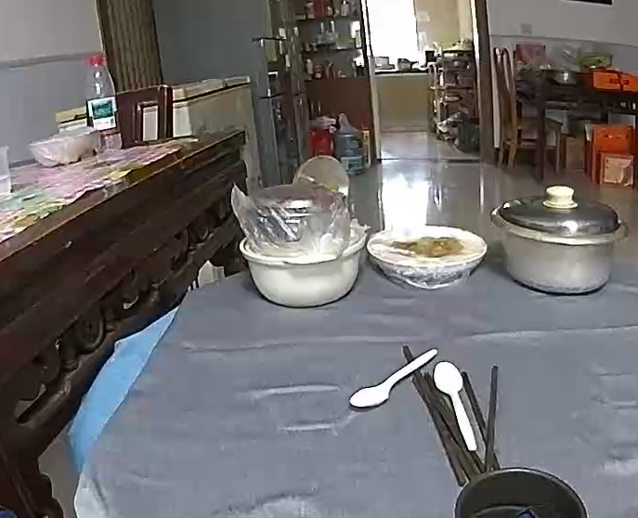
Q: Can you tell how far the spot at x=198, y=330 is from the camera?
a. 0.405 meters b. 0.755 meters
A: b
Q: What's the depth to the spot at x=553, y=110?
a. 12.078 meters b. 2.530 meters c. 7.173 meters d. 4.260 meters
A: d
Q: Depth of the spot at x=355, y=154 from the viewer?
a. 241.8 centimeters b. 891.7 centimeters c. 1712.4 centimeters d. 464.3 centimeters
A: d
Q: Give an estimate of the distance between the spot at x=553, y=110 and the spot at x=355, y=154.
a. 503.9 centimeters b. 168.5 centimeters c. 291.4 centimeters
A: b
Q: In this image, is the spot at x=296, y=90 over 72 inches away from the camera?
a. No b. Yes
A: b
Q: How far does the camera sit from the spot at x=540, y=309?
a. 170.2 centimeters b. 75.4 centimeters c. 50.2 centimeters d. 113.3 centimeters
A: b
